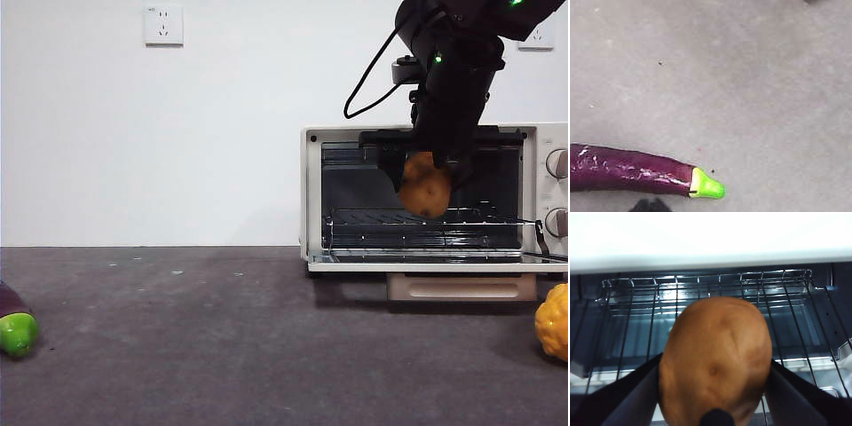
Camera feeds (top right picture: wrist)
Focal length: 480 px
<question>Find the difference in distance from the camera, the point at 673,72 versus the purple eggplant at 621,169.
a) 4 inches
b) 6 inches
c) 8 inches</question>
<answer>a)</answer>
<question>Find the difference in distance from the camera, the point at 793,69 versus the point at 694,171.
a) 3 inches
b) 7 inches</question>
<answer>a)</answer>
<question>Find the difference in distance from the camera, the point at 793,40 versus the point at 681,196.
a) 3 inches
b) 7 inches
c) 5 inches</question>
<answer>a)</answer>
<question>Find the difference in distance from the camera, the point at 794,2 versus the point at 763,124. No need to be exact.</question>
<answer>3 inches</answer>
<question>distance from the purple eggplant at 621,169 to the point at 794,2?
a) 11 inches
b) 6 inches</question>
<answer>a)</answer>
